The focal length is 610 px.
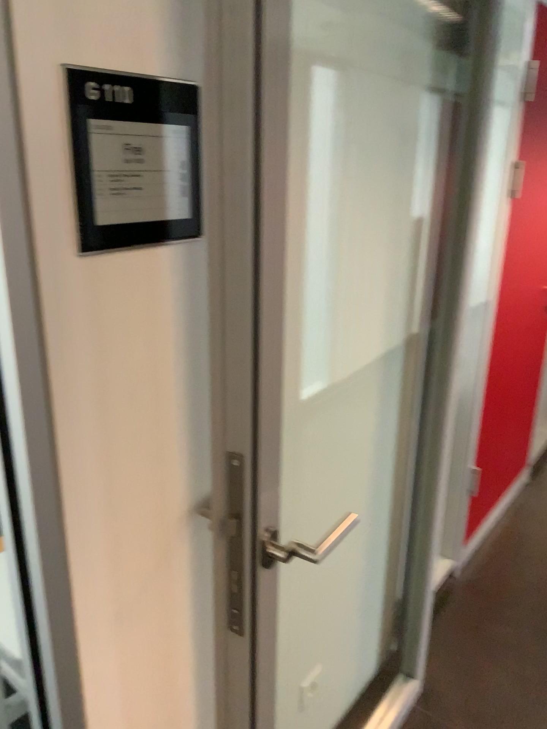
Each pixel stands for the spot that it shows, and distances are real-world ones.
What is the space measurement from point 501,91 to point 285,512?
105 centimetres

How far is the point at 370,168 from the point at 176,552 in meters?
0.83

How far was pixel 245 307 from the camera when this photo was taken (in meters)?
0.81

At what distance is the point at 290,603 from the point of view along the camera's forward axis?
1364 millimetres

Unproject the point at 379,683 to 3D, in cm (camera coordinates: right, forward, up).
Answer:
(34, 194, -104)

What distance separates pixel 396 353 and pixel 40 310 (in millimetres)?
1003

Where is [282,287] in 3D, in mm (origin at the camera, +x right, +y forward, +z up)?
(14, 861, 98)

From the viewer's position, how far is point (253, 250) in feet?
2.54

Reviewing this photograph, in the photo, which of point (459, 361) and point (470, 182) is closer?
point (470, 182)

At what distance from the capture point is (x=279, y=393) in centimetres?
111

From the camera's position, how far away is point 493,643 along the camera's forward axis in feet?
7.02

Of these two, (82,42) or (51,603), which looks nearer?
(82,42)

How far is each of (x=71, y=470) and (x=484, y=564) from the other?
2.21 meters

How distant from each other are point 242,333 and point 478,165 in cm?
88

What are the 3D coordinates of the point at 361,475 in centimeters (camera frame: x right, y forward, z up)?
(22, 152, -30)

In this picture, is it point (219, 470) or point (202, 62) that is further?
point (219, 470)

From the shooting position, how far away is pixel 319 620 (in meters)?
1.49

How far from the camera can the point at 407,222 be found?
1436 millimetres

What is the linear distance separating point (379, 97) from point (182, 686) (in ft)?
3.88

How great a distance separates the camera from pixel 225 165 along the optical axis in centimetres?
78

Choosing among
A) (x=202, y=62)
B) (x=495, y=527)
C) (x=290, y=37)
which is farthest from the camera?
(x=495, y=527)

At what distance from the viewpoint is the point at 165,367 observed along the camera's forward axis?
0.91 meters

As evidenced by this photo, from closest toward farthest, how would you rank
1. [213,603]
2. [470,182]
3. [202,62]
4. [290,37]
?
1. [202,62]
2. [290,37]
3. [213,603]
4. [470,182]
